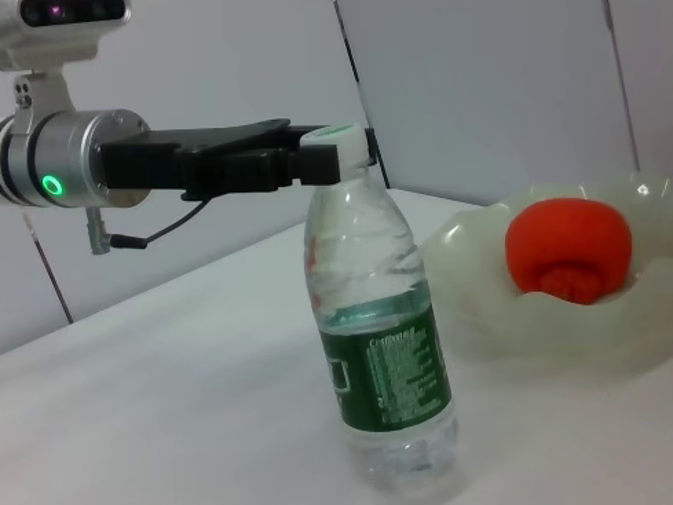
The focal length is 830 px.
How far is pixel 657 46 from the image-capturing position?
1.939ft

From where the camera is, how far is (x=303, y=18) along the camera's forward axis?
0.949 metres

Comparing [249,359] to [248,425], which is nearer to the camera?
[248,425]

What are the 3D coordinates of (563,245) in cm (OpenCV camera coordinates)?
(15.6, -0.5, 58.1)

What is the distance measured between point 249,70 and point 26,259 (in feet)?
1.042

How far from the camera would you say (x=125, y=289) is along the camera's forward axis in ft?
3.046

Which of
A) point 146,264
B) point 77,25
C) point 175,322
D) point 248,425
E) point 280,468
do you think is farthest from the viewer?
point 146,264

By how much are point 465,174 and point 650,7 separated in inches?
12.53

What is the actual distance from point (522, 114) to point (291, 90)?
1.012 ft

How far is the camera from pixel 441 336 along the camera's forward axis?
61.4 cm

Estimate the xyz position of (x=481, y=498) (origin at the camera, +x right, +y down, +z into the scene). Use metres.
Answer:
(0.073, 0.125, 0.434)

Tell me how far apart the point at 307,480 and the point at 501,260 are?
238 millimetres

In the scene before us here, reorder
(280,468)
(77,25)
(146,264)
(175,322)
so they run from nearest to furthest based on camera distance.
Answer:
(77,25)
(280,468)
(175,322)
(146,264)

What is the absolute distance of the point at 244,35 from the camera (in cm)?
92.2

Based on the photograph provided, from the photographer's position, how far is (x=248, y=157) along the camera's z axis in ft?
1.313

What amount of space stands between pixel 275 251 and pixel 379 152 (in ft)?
0.652

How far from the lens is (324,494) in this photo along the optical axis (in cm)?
47.5

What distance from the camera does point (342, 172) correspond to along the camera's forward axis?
0.400 metres

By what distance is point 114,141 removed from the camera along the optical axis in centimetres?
45.2

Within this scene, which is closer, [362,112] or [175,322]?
[175,322]

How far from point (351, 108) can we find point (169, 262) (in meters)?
0.284

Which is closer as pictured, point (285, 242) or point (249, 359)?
point (249, 359)

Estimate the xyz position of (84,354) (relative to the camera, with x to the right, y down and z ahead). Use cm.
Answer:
(-24.0, 9.7, 79.4)
